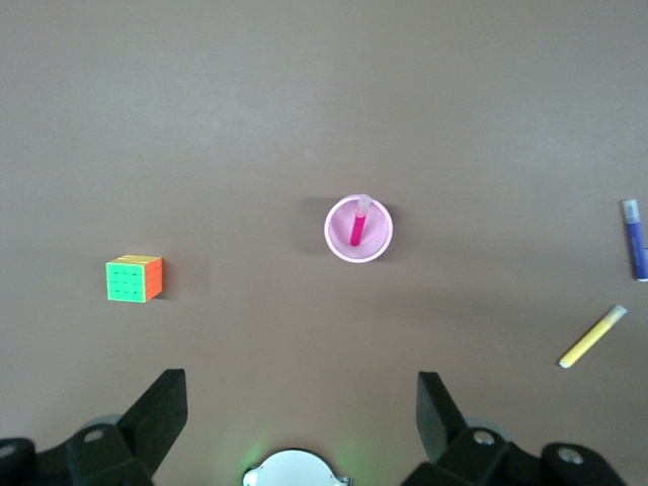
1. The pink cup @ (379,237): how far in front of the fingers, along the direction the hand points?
42.2 centimetres
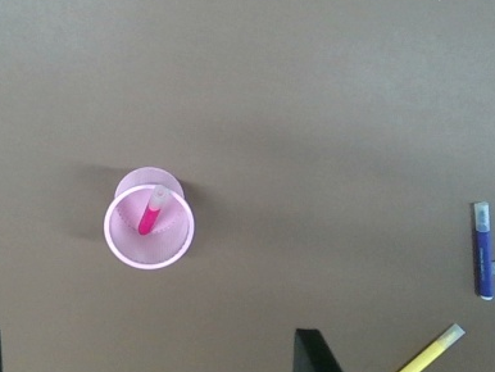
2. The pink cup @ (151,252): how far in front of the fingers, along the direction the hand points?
37.3 centimetres
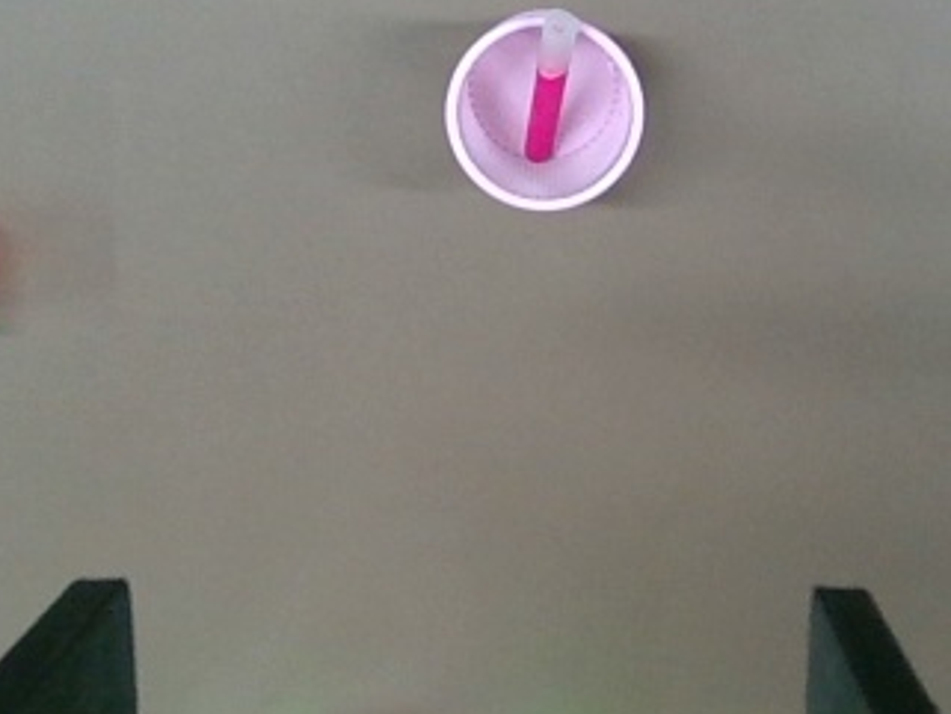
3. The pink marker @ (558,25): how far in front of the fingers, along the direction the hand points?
36.9 centimetres
